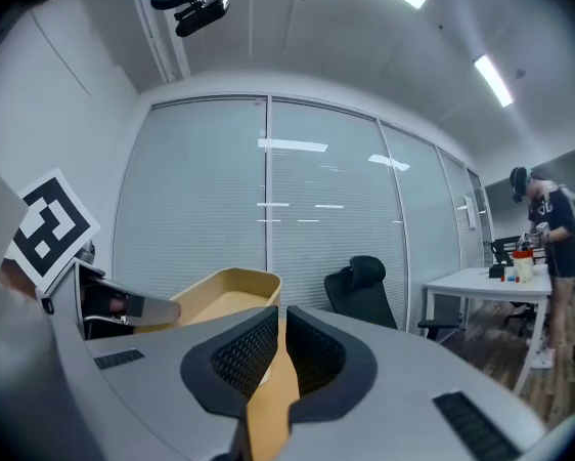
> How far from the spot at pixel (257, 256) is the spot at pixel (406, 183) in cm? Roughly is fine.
142 centimetres.
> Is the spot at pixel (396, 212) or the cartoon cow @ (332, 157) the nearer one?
Cartoon cow not visible.
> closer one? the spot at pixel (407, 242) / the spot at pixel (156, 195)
The spot at pixel (156, 195).
